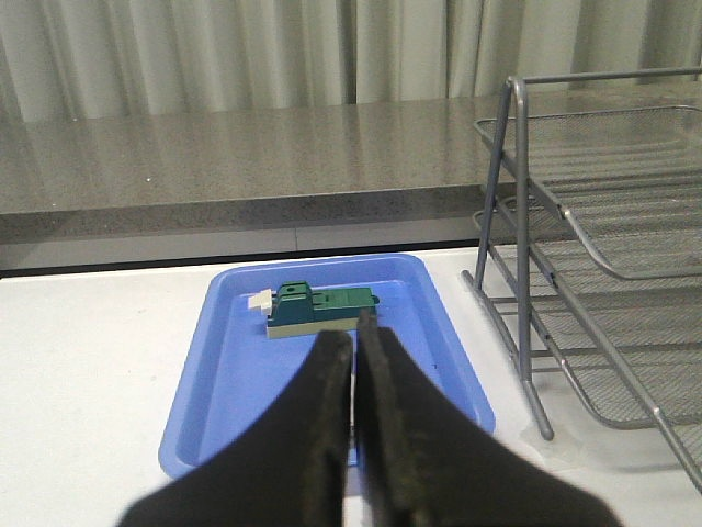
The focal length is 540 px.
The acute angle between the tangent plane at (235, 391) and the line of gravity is 88°.
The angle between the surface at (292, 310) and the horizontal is 87°.
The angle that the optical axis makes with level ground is 28°.
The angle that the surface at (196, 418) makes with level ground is 64°.
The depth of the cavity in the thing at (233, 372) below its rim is 2.9 centimeters.
